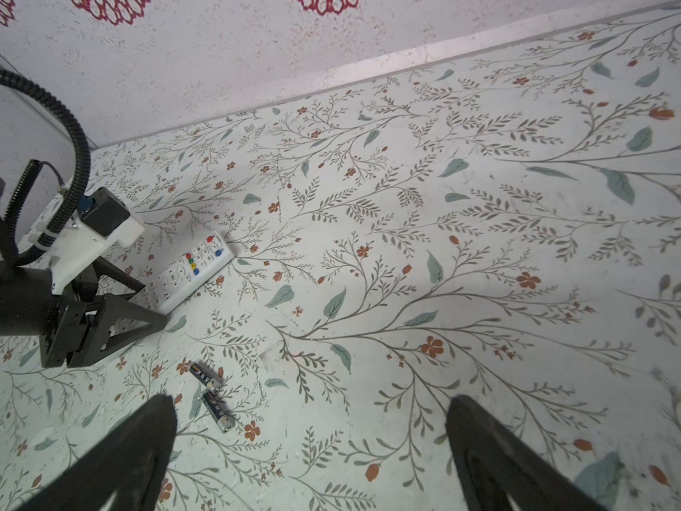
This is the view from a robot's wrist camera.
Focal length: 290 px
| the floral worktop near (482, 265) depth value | 25.8 cm |
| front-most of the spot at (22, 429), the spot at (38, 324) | The spot at (38, 324) |
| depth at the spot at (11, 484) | 27.0 cm |
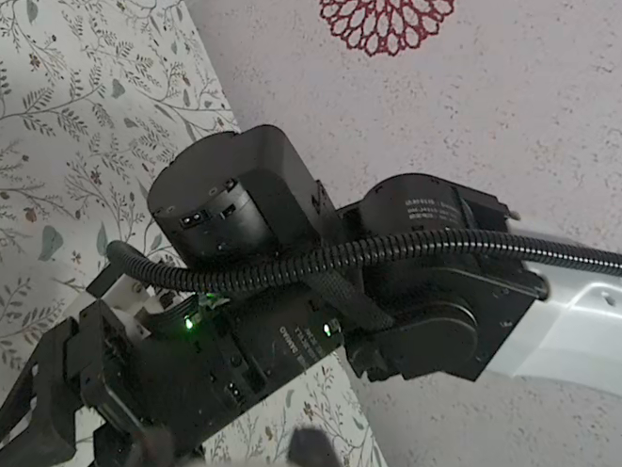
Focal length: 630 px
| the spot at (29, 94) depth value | 50.9 cm |
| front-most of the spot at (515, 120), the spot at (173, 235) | The spot at (173, 235) |
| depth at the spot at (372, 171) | 89.8 cm |
